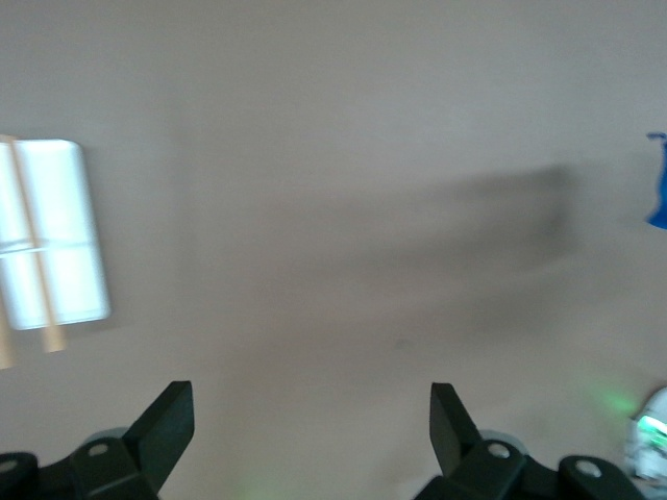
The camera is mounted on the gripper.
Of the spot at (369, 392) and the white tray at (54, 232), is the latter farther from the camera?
no
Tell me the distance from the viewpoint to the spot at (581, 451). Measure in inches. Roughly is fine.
around 36in
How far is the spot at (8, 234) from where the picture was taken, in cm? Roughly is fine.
around 51cm
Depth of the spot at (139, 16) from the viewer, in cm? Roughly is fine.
around 51cm
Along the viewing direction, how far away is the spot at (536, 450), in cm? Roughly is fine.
around 86cm
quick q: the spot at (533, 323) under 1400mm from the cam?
yes
